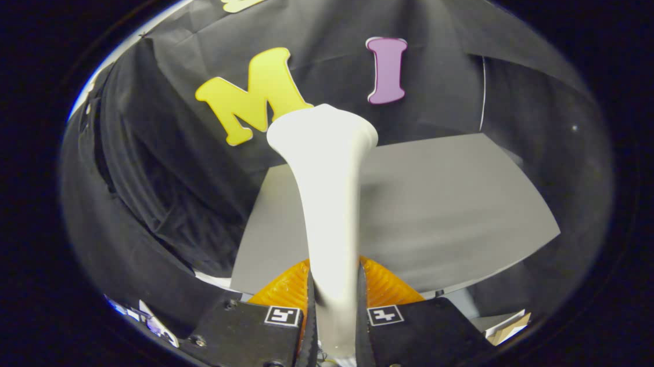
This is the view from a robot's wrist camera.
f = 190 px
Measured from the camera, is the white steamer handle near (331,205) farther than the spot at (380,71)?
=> No.
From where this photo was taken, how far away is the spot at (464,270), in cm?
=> 16.9
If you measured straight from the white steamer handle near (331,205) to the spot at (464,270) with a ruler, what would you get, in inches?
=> 8.1
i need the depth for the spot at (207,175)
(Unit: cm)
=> 25.1
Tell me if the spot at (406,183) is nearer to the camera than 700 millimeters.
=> Yes.
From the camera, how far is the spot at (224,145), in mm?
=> 623
